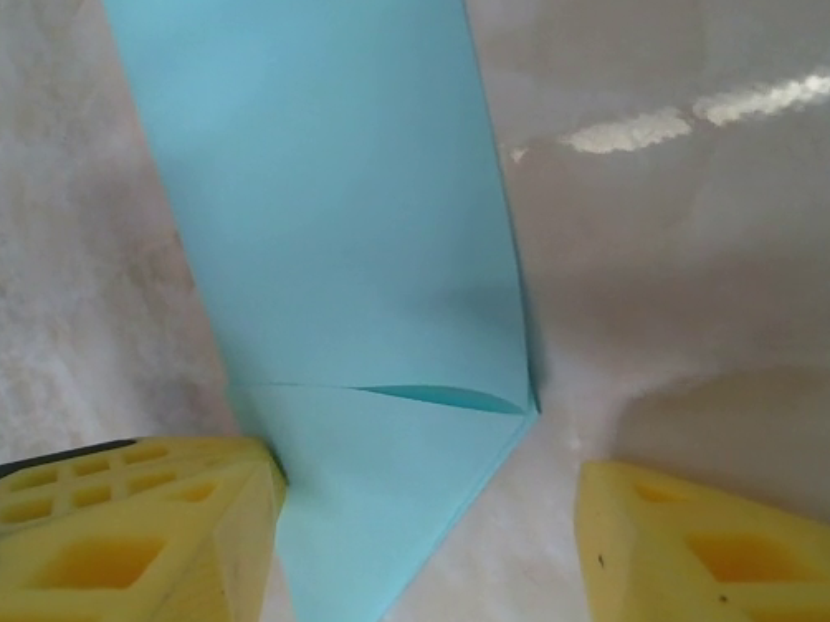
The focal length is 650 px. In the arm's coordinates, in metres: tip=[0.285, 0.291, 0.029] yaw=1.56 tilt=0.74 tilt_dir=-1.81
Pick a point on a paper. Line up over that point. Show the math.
Paper: at (291, 30)
Spot straight below the gripper: (503, 433)
Gap right in the picture ≈ -0.046 m
Gap up in the picture ≈ 0.064 m
Picture right, in the arm's axes = (cos(yaw), sin(yaw)) = (cos(1.56), sin(1.56)) = (0.011, 1.000)
Picture up, in the arm's axes = (-sin(yaw), cos(yaw)) = (-1.000, 0.011)
Move = gap right × picture right + gap up × picture up = -0.046 × (0.011, 1.000) + 0.064 × (-1.000, 0.011) = (-0.065, -0.045) m
Target = tip + move = (0.285, 0.291) + (-0.065, -0.045) = (0.220, 0.246) m
Length of the move = √((-0.065)² + (-0.045)²) = 0.079 m
Lined up already (within 0.02 m)? 0.079 ≥ 0.02, so no
